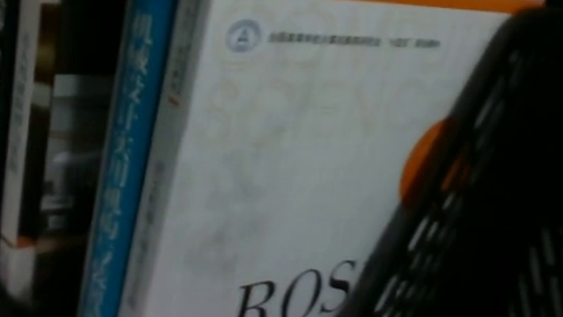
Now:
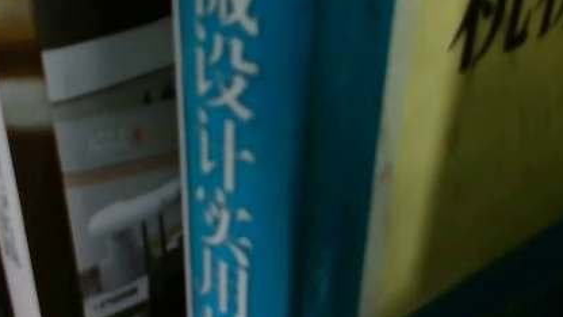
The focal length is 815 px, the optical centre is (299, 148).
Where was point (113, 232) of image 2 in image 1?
[64, 166]
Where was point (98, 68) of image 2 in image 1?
[77, 87]
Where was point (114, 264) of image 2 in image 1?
[61, 183]
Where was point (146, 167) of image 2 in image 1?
[86, 138]
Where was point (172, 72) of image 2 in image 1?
[107, 96]
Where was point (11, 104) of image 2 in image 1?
[35, 94]
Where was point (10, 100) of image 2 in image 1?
[35, 92]
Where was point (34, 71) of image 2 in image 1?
[49, 82]
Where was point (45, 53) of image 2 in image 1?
[56, 75]
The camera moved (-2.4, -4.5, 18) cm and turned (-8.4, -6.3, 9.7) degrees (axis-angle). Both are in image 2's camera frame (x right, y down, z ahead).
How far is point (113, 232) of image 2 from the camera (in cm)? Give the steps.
Same point in image 1: (64, 166)
Lens distortion: small
With the camera's turn undone = (64, 166) rotated by (8.4, 6.3, -9.7) degrees = (154, 79)
Parallax in y = 79 - 232 = -153 px
Pixels from centre = 79 - 148 = -69 px
Depth = (focal length * move down - pixels from centre * move ahead) / parallax = (815 * (-4.5) - (-69) * 18) / (-153) = (-3667.5 - (-1242)) / (-153) = -2425.5 / (-153) = 15.9 cm
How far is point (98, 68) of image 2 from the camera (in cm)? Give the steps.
Same point in image 1: (77, 87)
Lens distortion: small
With the camera's turn undone = (77, 87) rotated by (8.4, 6.3, -9.7) degrees = (150, -1)
Parallax in y = -1 - 68 = -69 px
Pixels from centre = -1 - 148 = -149 px
Depth = (focal length * move down - pixels from centre * move ahead) / parallax = (815 * (-4.5) - (-149) * 18) / (-69) = (-3667.5 - (-2682)) / (-69) = -985.5 / (-69) = 14.3 cm
